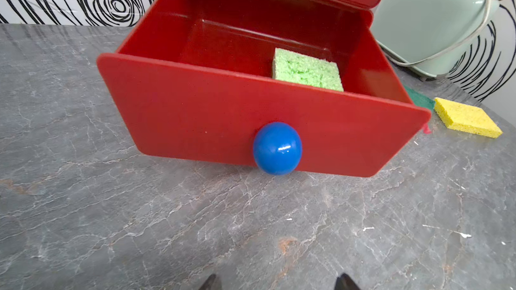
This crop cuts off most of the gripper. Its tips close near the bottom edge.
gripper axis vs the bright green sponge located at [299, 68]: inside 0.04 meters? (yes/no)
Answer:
No.
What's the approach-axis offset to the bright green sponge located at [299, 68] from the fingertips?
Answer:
0.166 meters.
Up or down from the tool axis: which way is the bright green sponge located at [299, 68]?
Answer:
Up.
